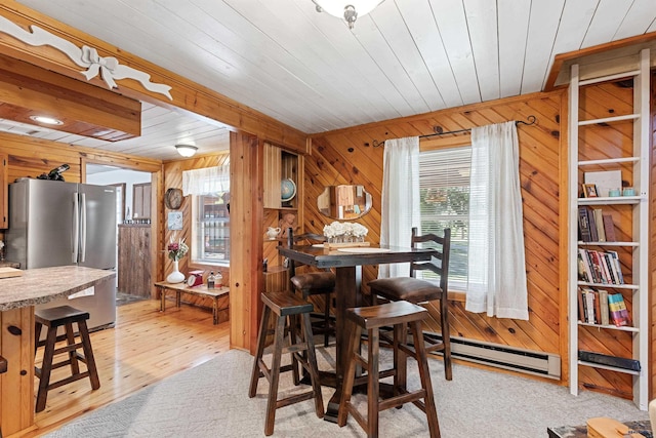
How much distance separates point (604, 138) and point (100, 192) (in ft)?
16.8

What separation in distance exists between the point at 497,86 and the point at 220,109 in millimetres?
2234

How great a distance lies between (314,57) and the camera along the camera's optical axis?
1966mm

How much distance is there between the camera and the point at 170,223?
196 inches

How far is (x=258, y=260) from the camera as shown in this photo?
2982mm

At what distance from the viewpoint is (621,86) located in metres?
2.22

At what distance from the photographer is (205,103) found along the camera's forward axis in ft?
7.82

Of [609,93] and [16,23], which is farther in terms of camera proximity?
[609,93]

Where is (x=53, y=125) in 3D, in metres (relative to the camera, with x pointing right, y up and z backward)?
(-1.93, 0.66, -2.15)

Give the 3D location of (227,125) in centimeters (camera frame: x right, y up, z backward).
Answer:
(-87, 81, -263)

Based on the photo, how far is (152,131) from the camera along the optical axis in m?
3.49

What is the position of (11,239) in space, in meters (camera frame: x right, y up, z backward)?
(-3.44, -0.22, -3.32)

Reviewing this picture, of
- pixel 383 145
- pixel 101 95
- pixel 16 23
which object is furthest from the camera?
pixel 383 145

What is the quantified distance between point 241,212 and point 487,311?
96.0 inches

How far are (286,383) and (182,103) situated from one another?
7.36 feet

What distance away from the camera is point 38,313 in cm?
227

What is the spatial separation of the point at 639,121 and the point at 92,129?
385 cm

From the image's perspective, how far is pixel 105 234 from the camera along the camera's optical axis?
3850 millimetres

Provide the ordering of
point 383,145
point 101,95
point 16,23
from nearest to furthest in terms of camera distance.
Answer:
point 16,23 → point 101,95 → point 383,145

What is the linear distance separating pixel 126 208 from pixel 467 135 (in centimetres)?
610

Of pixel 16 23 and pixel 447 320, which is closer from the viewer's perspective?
pixel 16 23

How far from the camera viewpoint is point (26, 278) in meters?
1.83

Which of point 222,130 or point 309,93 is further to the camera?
point 222,130
